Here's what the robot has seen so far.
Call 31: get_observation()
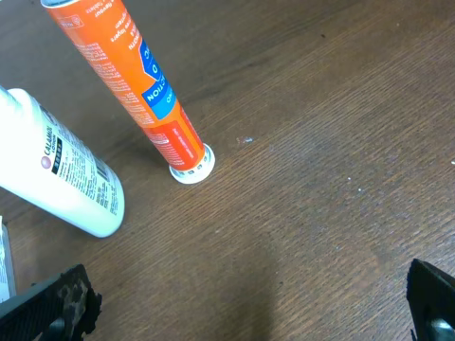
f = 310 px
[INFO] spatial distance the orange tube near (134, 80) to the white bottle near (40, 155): 6.1 cm
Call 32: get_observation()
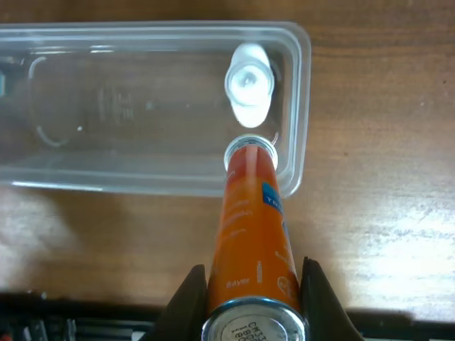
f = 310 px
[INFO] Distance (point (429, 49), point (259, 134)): 18.4 cm
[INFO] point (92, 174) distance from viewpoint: 38.1 cm
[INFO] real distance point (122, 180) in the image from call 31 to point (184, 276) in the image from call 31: 9.5 cm
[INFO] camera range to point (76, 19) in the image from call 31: 12.0 cm
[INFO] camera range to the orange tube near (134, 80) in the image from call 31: 14.8 cm
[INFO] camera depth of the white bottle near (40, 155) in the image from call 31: 15.6 cm
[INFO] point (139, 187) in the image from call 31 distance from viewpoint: 23.7 cm
